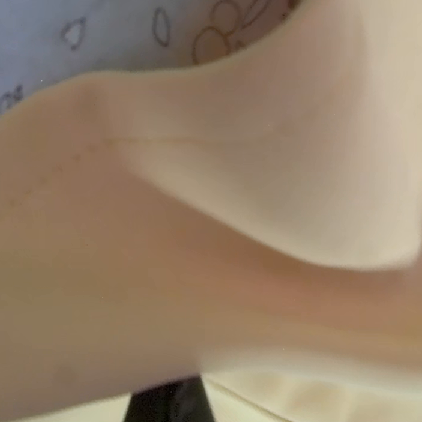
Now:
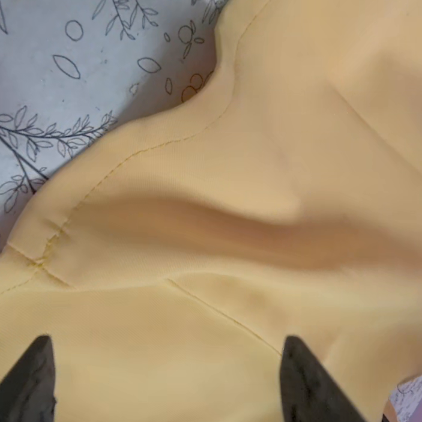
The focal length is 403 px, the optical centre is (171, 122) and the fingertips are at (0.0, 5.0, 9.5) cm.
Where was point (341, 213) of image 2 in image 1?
out of view
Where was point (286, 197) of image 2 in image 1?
[397, 223]
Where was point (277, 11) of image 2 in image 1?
out of view
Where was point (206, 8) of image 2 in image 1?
out of view
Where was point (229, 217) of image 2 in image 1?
[288, 262]
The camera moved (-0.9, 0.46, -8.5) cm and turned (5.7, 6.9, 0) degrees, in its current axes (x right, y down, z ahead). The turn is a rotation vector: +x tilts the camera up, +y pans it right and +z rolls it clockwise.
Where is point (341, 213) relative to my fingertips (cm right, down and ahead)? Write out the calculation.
In image 1: out of view, so can't triangulate
Depth by eye ≈ 21.8 cm
Right of the camera ≈ 9.2 cm
Down from the camera ≈ 4.6 cm
From the fingertips = (right, down, depth) - fingertips = (9.2, 4.6, 21.8) - (0.0, 5.0, 9.5) = (9.2, -0.4, 12.3) cm
Would closing now pinch that exact spot? no
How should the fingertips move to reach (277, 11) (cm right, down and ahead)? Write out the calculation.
In image 1: out of view, so can't triangulate
Depth by eye ≈ 16.6 cm
Right of the camera ≈ 4.3 cm
Down from the camera ≈ -4.3 cm
From the fingertips = (right, down, depth) - fingertips = (4.3, -4.3, 16.6) - (0.0, 5.0, 9.5) = (4.3, -9.3, 7.1) cm
Would closing now pinch that exact spot? no
